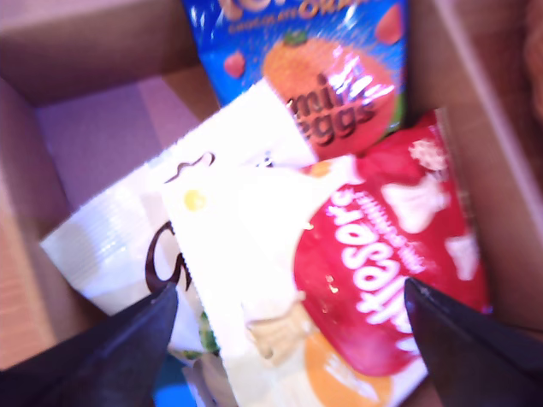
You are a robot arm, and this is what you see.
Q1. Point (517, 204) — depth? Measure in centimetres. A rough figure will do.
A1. around 18 cm

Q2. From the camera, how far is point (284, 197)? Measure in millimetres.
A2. around 162 mm

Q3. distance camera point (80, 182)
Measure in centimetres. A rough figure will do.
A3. around 20 cm

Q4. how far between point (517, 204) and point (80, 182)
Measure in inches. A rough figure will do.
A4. around 8 in

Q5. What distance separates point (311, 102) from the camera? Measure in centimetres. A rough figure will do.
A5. around 18 cm

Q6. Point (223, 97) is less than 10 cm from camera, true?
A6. nope

